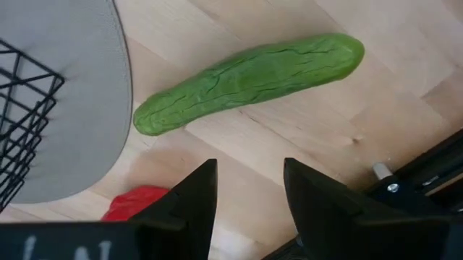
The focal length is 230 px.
Report fingertip-to-red pepper range. A rough figure will do. Answer in a sentence.
=> The gap from the gripper tips to the red pepper is around 17cm.
The cucumber: still ahead of the fingertips after they advance 10cm in the direction they face? True or false?
=> False.
How far should the fingers shift up or down, in the wrist frame, to be in line with the cucumber? A rough figure will do. Answer in a sentence.
=> To line the gripper up with the cucumber in its own frame, it must move 4cm up.
